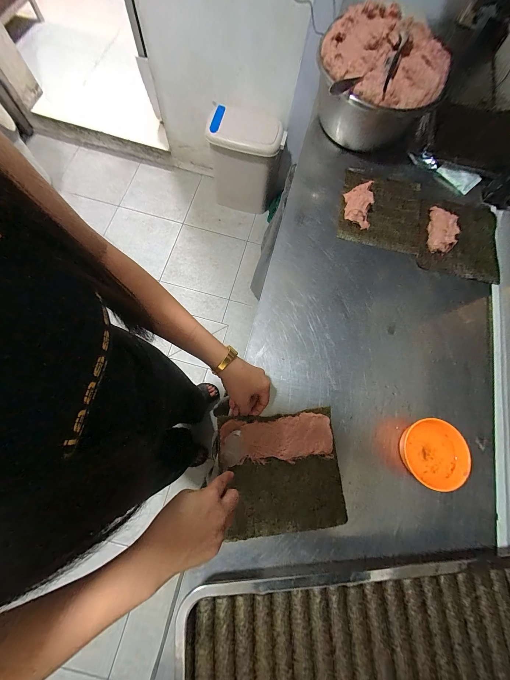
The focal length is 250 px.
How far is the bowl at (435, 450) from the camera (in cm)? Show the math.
Opposite edges: (435, 418), (435, 491)
Physical size ≈ 12.2 cm
Size in pixels = 491 − 418 = 73 px
Distance = focal length × physical size ÷ size in pixels = 250 × 12.2 ÷ 73 = 41.8 cm
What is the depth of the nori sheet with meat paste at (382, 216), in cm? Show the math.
Opposite edges: (340, 206), (420, 221)
Physical size ≈ 18.6 cm
Size in pixels = √((420 − 340)² + (221 − 206)²) = 81 px
Distance = focal length × physical size ÷ size in pixels = 250 × 18.6 ÷ 81 = 57.4 cm
